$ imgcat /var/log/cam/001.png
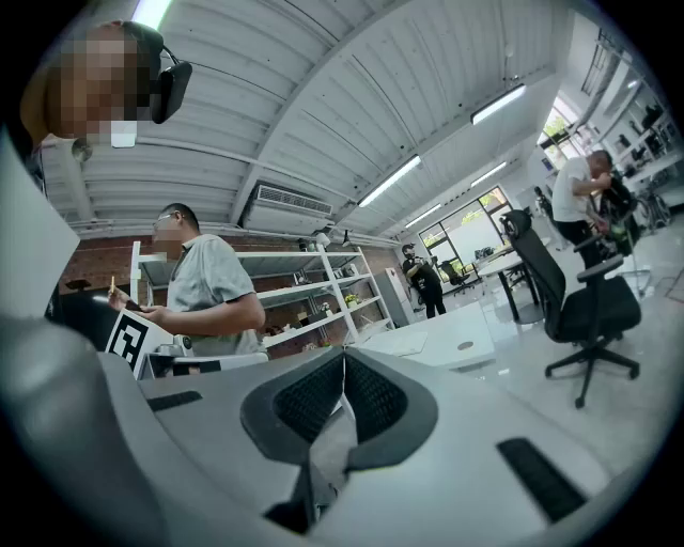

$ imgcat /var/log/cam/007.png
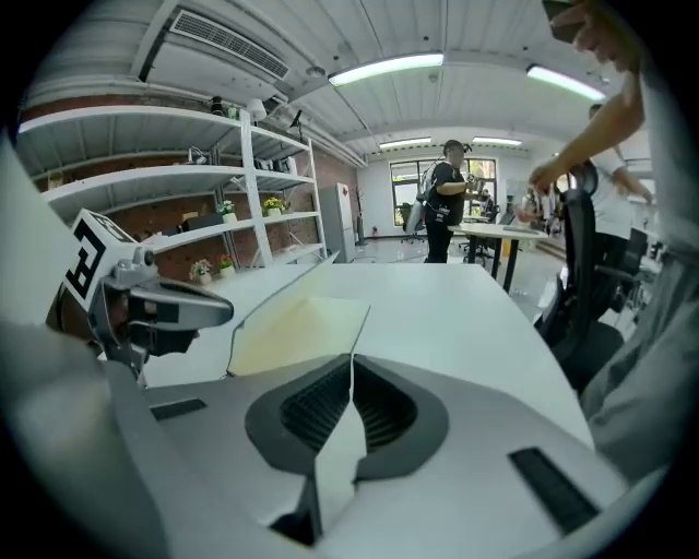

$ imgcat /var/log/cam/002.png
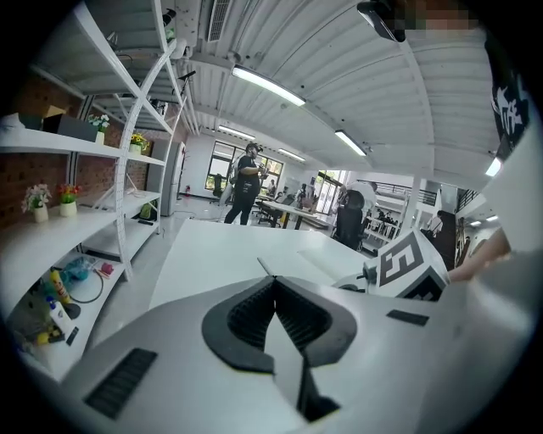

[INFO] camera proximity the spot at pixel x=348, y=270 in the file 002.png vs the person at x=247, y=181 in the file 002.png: the spot at pixel x=348, y=270 in the file 002.png
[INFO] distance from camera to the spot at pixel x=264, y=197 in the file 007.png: 194 cm
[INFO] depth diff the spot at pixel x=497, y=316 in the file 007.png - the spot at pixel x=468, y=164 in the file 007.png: -348 cm
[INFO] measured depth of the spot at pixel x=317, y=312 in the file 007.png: 30 cm
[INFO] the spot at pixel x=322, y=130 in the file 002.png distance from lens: 288 cm
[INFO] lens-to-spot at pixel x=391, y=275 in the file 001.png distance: 362 cm
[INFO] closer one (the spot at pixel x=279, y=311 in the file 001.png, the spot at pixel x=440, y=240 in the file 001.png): the spot at pixel x=279, y=311 in the file 001.png
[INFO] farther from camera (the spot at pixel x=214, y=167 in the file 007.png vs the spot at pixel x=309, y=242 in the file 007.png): the spot at pixel x=309, y=242 in the file 007.png
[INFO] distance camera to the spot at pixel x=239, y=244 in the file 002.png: 40 cm
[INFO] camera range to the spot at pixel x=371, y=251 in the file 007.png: 404 cm
